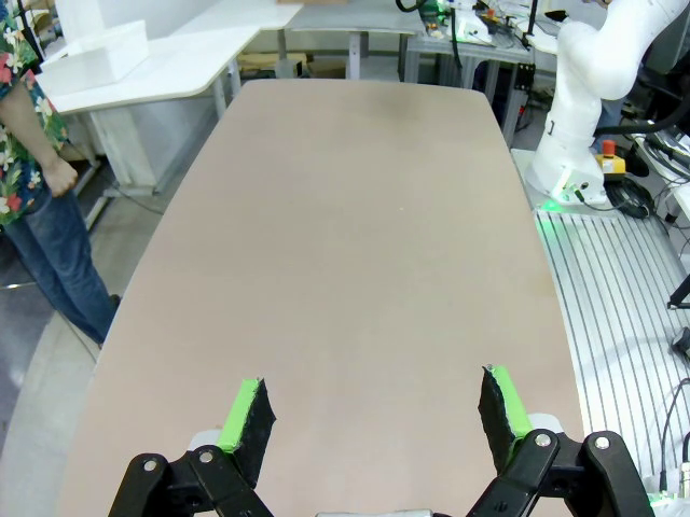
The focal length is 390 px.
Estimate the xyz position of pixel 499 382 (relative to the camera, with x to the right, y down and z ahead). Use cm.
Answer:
(4.8, 3.4, 11.9)

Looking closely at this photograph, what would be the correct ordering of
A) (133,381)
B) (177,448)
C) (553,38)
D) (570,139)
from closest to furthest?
(177,448) < (133,381) < (570,139) < (553,38)

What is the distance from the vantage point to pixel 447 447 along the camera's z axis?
1.238 ft

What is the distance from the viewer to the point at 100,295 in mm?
1104

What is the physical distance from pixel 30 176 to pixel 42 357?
44.84 inches

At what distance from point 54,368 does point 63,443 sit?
0.369 m

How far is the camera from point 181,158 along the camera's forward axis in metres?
2.230

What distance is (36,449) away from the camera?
110.8cm

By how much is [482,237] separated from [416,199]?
0.124 metres

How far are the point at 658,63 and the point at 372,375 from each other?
367.5 centimetres

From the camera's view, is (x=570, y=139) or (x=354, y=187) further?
(x=570, y=139)

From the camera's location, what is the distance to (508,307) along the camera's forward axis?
0.487 metres

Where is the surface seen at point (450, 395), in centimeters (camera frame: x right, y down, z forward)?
(10.8, 12.9, 41.4)

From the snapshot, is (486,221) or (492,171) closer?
(486,221)

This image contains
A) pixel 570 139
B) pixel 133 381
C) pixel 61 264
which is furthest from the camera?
pixel 61 264

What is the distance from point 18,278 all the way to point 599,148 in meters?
2.736

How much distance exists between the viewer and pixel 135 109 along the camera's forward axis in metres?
1.679

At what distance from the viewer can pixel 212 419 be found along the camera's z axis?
0.392m

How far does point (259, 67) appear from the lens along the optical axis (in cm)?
227.9

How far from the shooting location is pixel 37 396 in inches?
49.49

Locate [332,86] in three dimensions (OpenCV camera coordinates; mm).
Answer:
(-52, -482, 889)

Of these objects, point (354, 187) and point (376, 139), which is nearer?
point (354, 187)

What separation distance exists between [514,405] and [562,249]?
2.452ft
